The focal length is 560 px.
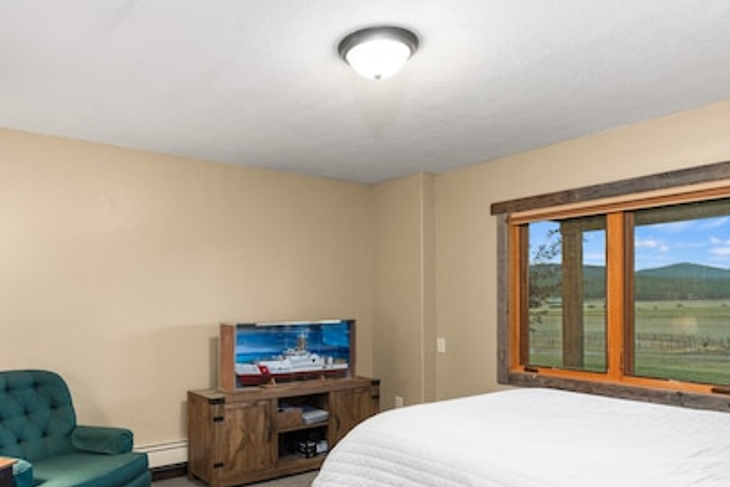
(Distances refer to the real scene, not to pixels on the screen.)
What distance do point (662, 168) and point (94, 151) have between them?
372 centimetres

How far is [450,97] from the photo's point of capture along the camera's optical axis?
3.29 metres

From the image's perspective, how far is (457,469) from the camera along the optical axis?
7.30 ft

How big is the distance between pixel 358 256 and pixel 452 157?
135 centimetres

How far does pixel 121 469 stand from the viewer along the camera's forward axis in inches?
108

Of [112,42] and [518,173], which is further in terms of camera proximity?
[518,173]

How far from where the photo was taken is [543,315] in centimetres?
449

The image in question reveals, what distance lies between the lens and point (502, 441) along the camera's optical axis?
2.40 metres

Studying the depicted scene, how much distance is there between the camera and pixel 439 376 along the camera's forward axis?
4.92 metres

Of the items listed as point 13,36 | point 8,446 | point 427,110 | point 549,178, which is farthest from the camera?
point 549,178

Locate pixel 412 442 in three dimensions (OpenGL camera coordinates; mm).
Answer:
(206, -890, -2457)

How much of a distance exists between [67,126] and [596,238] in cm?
369

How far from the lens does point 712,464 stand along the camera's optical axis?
2.15 meters

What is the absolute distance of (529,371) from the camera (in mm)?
4420

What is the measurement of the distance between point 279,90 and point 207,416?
226cm

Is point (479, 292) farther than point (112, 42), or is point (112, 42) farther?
point (479, 292)

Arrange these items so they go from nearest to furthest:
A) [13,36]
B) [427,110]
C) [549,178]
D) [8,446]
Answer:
[13,36]
[8,446]
[427,110]
[549,178]

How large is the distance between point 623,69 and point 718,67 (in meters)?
0.45

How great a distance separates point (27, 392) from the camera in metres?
3.02

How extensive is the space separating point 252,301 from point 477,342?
1883 millimetres

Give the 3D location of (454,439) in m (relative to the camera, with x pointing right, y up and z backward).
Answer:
(0.38, -0.86, -2.44)

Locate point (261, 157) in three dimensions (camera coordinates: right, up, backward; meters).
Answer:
(-0.83, 0.67, -4.40)

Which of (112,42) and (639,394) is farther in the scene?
(639,394)
